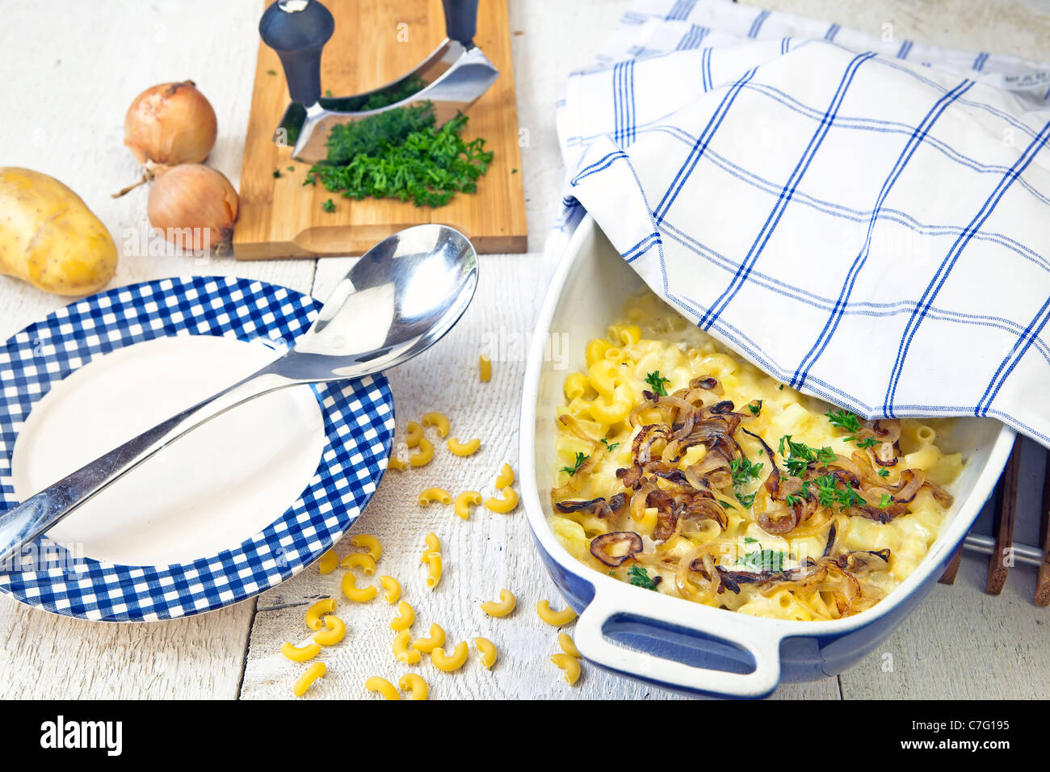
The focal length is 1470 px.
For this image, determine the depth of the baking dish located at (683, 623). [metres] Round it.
Estimated at 0.61 metres.
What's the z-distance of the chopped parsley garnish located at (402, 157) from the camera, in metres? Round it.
Somewhere near 0.94 metres.
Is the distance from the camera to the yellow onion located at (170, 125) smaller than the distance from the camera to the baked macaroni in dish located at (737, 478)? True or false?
false
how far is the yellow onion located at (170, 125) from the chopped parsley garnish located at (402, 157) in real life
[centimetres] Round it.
Best guess: 15 centimetres.
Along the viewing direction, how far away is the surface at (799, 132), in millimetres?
Roughly 788 millimetres from the viewpoint.
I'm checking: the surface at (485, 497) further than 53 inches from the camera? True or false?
false
